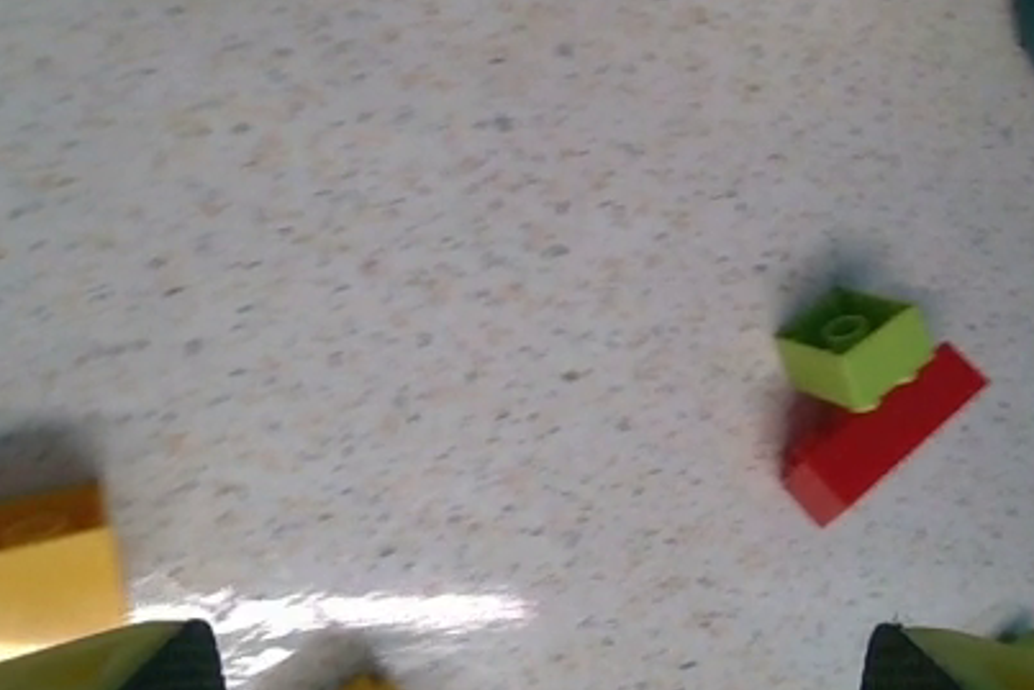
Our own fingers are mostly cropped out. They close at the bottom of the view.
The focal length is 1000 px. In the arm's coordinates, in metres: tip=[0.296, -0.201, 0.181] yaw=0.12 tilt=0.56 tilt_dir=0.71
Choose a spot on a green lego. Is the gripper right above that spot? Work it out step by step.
Green lego: at (853, 339)
Where the gripper would land: (221, 342)
Gap right in the picture: about 0.179 m
Gap up in the picture: about -0.011 m
Picture right, in the arm's axes = (cos(yaw), sin(yaw)) = (cos(0.12), sin(0.12)) = (0.993, 0.120)
Picture up, in the arm's axes = (-sin(yaw), cos(yaw)) = (-0.120, 0.993)
Move = gap right * picture right + gap up * picture up = 0.179 * (0.993, 0.120) + (-0.011) * (-0.120, 0.993) = (0.179, 0.011) m
New position = tip + move = (0.296, -0.201) + (0.179, 0.011) = (0.475, -0.190) m
Distance to move = sqrt(0.179^2 + 0.011^2) = 0.179 m
Lined up (within 0.02 m)? 0.179 >= 0.02, so no
